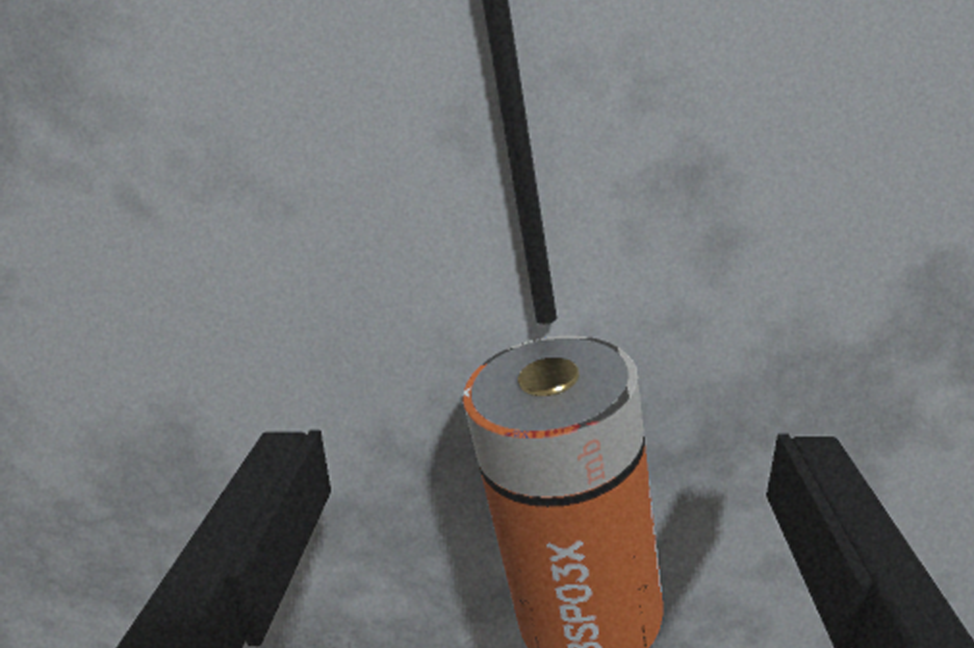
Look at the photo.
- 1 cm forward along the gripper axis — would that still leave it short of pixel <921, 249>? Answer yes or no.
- Yes
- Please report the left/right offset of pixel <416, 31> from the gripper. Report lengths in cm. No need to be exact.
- 2 cm left, more or less.
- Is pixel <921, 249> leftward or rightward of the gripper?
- Pixel <921, 249>? right.
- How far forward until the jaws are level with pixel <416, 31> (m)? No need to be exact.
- Approximately 0.02 m.
